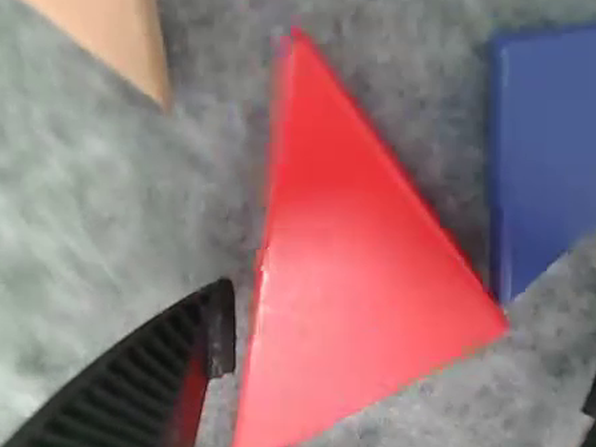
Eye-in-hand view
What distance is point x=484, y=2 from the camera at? 9.7 cm
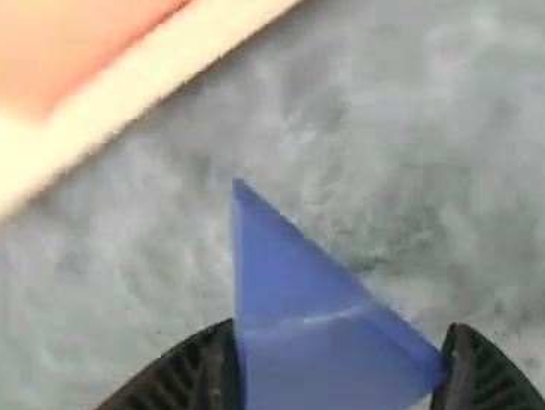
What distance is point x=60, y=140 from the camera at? 13.2 cm
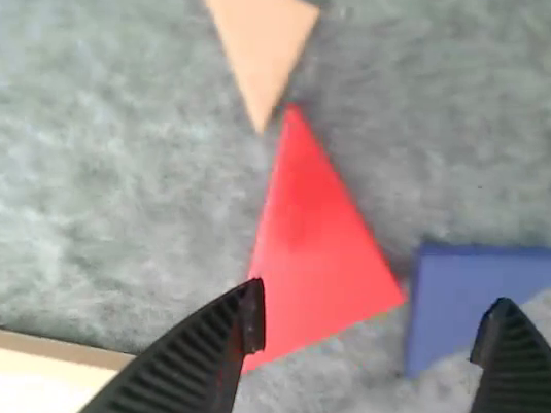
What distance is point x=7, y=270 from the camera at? 15.4 cm
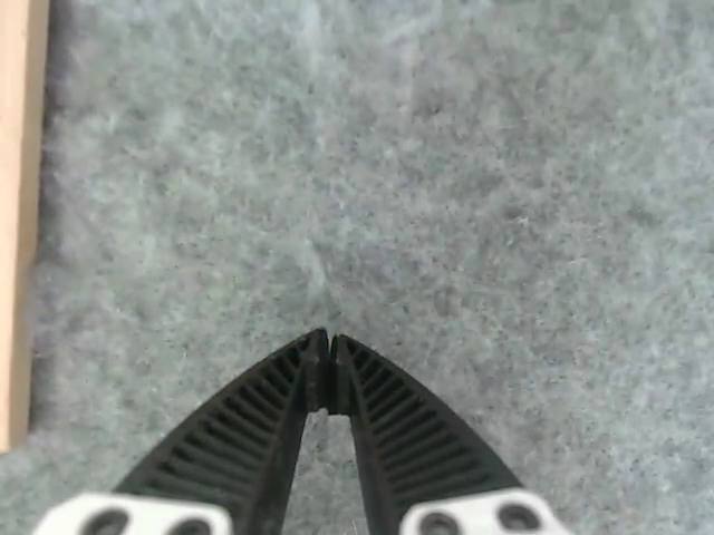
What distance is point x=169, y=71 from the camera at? 11.8 cm
